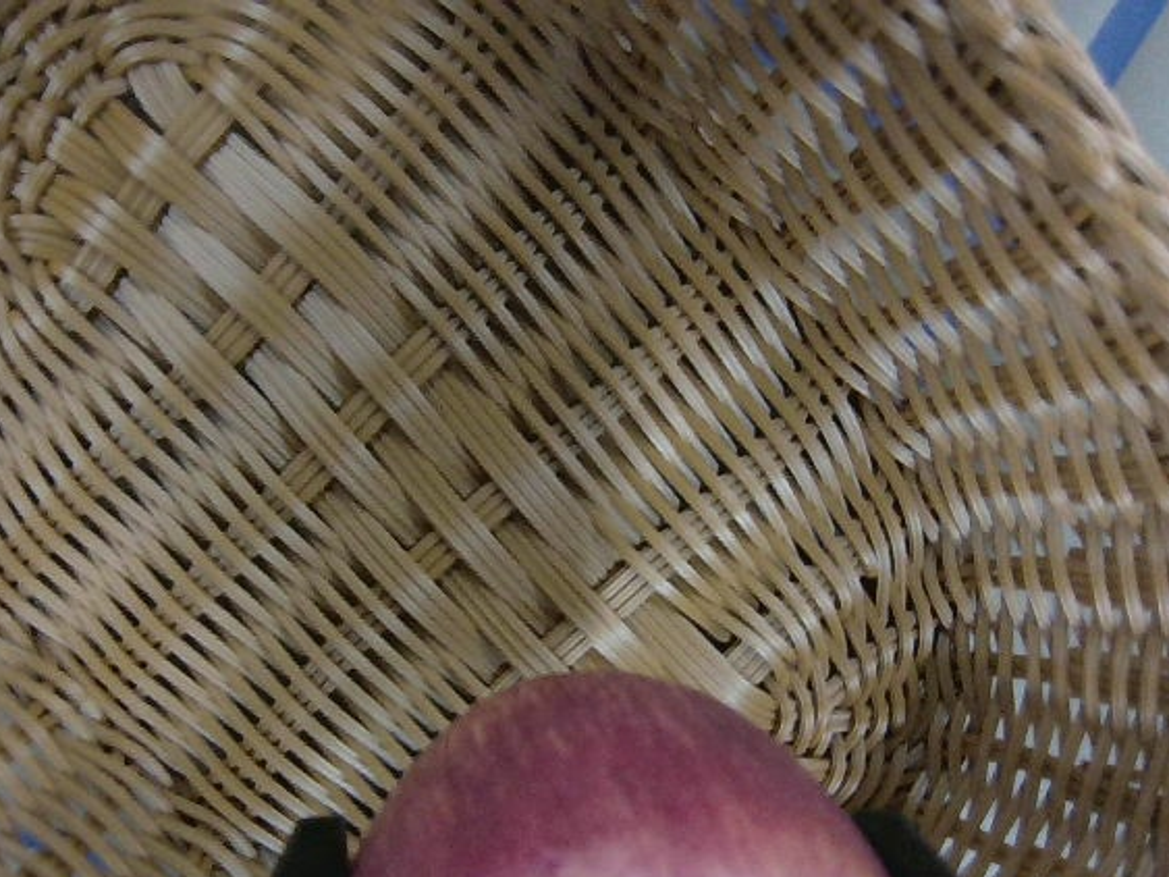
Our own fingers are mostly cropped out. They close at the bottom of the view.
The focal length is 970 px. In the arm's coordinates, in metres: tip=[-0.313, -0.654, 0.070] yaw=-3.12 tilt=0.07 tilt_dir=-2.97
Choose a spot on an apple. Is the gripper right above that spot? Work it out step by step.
Apple: at (599, 836)
Going straight down, the gripper lands at: (559, 733)
Error right in the image ≈ -0.006 m, ignoring height (the point only appears right of the landing spot because of the viewpoint)
Error up in the image ≈ 0.022 m, ignoring height (the point only appears below the landing spot because of the viewpoint)
Image right, in the arm's axes = (cos(yaw), sin(yaw)) = (cos(-3.12), sin(-3.12)) = (-1.000, -0.022)
Image up, in the arm's axes = (-sin(yaw), cos(yaw)) = (0.022, -1.000)
Move = error right * image right + error up * image up = -0.006 * (-1.000, -0.022) + 0.022 * (0.022, -1.000) = (0.006, -0.022) m
Target = tip + move = (-0.313, -0.654) + (0.006, -0.022) = (-0.307, -0.676) m
Length of the move = sqrt(0.006^2 + (-0.022)^2) = 0.023 m
Lined up (within 0.02 m)? 0.023 >= 0.02, so no
